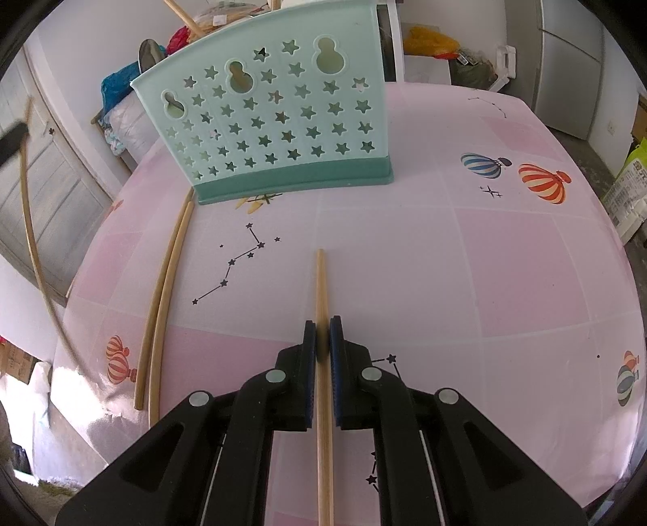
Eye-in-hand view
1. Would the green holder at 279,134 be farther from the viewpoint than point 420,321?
yes
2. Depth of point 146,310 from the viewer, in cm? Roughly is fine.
16 cm
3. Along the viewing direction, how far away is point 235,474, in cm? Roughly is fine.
4 cm
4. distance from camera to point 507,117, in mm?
236 mm
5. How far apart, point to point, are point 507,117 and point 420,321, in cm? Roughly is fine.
35 cm
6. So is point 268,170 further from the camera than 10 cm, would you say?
yes
